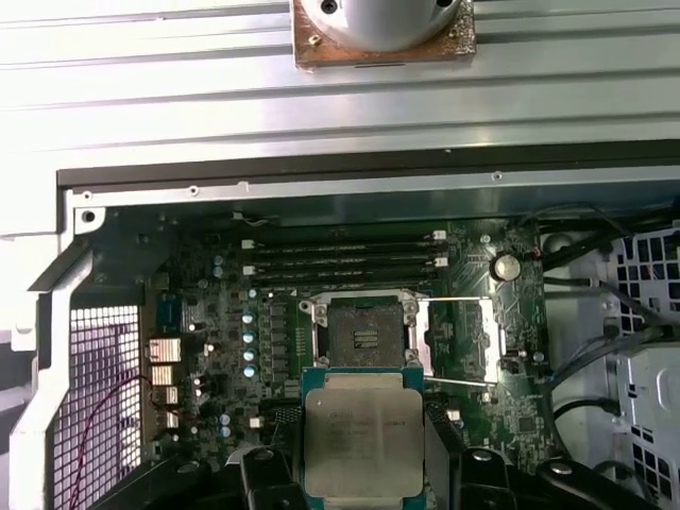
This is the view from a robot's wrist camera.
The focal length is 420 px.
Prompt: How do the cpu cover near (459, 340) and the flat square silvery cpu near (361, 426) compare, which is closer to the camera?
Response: the flat square silvery cpu

